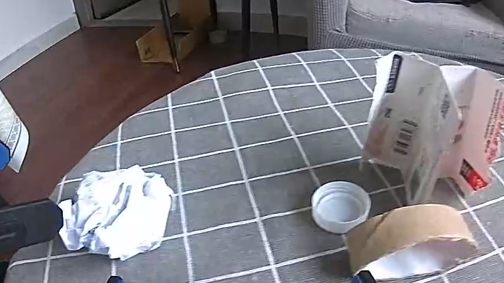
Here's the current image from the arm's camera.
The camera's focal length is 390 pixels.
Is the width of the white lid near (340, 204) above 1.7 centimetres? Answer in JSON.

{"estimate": true}

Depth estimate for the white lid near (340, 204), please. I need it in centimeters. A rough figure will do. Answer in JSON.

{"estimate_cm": 21}

